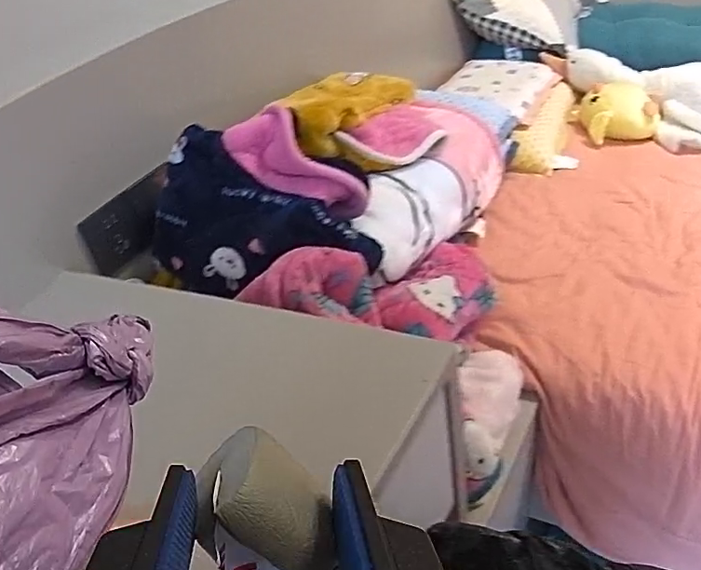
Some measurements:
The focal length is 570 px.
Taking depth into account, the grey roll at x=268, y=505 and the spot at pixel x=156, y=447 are thirty centimetres apart.
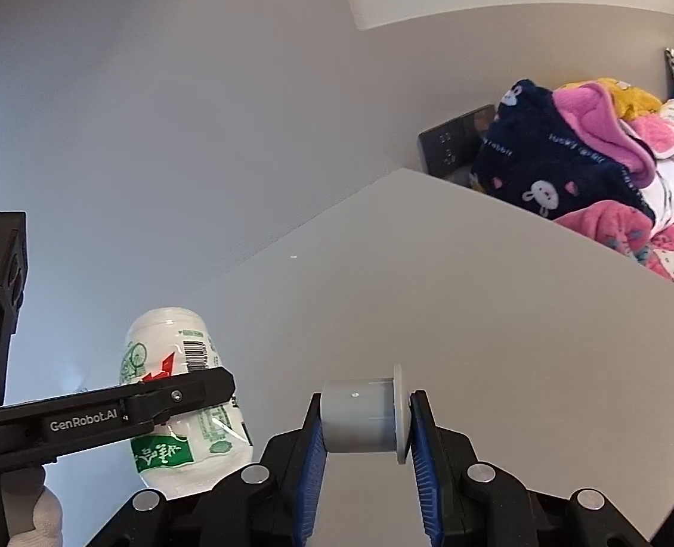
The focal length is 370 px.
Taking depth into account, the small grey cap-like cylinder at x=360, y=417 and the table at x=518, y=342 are nineteen centimetres apart.
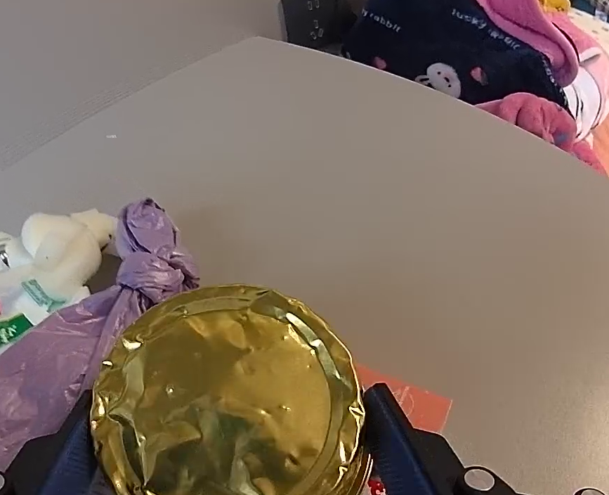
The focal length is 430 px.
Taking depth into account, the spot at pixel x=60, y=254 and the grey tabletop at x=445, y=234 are nineteen centimetres apart.
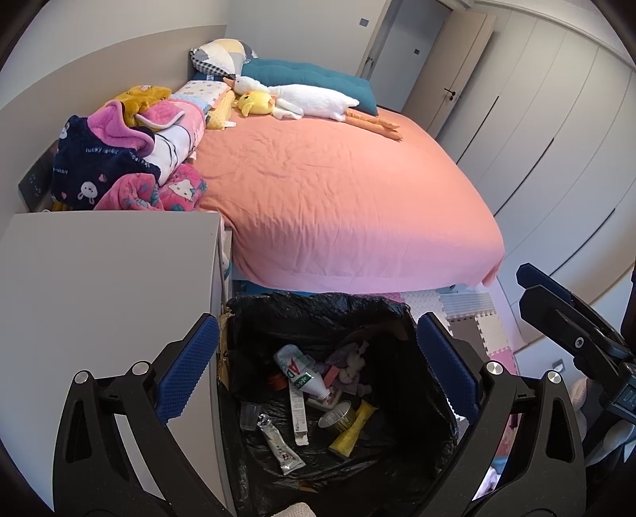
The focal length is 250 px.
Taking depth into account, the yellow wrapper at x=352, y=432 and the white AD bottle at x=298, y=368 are eighteen centimetres apart.
